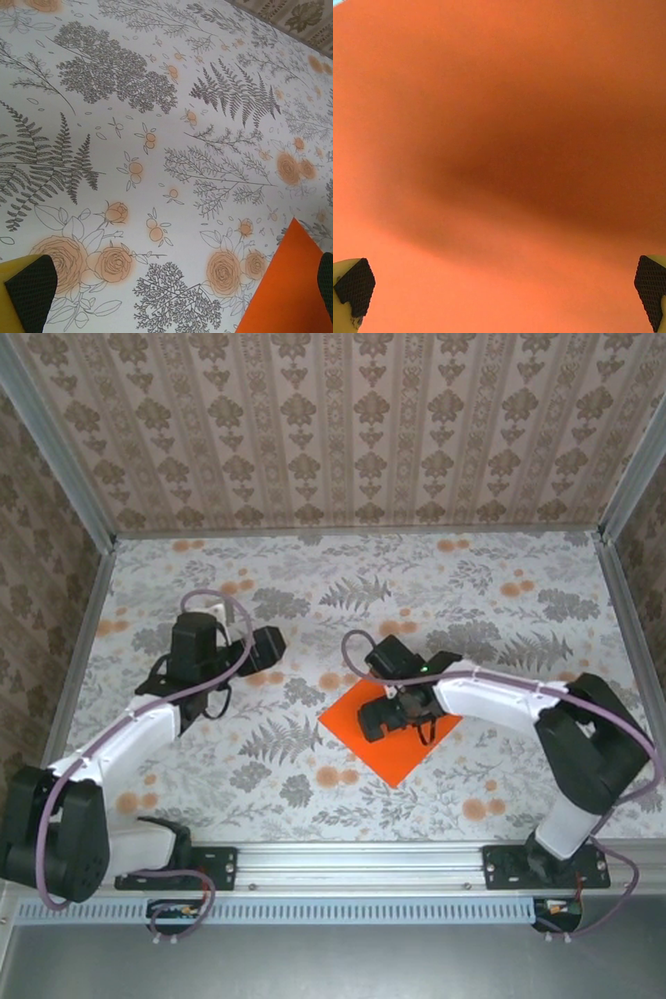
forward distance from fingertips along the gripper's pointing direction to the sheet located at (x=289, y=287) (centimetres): 13.5
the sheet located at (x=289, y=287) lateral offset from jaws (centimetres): right: 11.5
